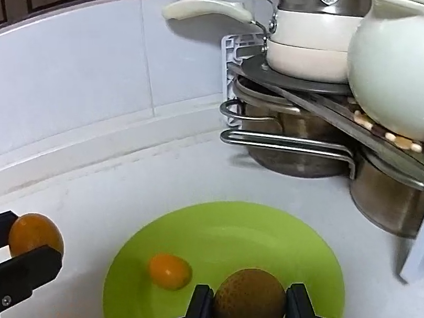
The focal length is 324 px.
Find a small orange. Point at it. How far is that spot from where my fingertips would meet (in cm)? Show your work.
Where the fingertips would meet: at (252, 294), depth ≈ 12.9 cm
Small orange: at (169, 271), depth ≈ 27.6 cm
Forward = object depth - fingertip depth = 27.6 - 12.9 = 14.7 cm
Right of the fingertips ≈ -7.2 cm
Down from the fingertips ≈ 2.1 cm
Total distance = √(forward² + right² + down²) = √(14.7² + (-7.2)² + 2.1²) = 16.5 cm
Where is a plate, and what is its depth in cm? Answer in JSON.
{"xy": [224, 229], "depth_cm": 34.7}
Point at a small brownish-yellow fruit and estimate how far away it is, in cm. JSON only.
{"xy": [249, 307], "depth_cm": 10.6}
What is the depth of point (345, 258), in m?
0.326
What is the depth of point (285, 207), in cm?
39.1
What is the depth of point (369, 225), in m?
0.364
